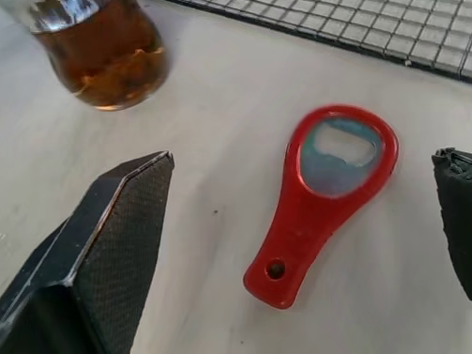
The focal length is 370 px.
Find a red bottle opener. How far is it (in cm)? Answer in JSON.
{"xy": [325, 189], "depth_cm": 14.4}
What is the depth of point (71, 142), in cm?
18.8
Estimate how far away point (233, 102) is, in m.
0.18
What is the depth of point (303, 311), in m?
0.12
